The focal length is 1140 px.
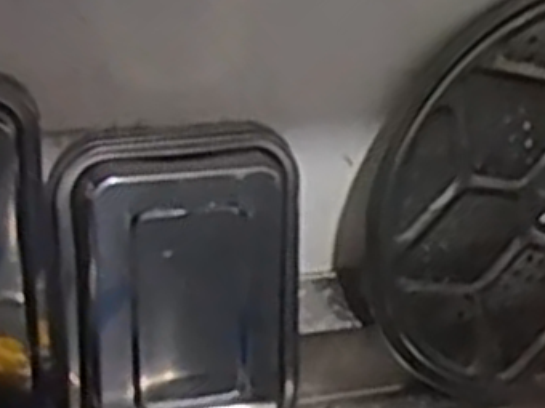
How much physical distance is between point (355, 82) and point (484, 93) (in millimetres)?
104

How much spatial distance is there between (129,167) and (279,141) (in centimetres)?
12.7

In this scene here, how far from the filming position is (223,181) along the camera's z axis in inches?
34.69

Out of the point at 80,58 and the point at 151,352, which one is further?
the point at 151,352

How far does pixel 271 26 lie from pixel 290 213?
15.3 cm

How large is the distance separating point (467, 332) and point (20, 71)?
460 millimetres

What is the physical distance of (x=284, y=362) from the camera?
0.966 meters

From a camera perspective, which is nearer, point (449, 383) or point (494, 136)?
point (494, 136)

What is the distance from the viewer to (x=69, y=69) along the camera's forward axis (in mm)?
828

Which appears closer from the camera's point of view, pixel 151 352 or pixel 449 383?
pixel 151 352

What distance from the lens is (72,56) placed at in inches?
32.28

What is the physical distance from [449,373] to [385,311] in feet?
0.303

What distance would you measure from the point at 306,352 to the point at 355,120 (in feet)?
0.697

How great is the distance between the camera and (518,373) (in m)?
1.054

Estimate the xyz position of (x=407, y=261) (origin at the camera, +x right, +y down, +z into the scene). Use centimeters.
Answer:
(11.2, 4.9, 96.2)

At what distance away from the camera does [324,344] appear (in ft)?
3.281

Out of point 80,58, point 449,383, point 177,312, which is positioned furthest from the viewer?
point 449,383

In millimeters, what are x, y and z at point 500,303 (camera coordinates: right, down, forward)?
(201, 88, 1020)

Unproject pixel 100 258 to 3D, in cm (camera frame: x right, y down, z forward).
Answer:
(-13.5, 4.3, 88.0)

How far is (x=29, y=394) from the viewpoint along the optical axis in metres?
1.049

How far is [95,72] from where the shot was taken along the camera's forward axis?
837 mm

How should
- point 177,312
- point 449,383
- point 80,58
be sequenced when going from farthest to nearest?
point 449,383 > point 177,312 > point 80,58

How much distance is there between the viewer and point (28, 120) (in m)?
0.826
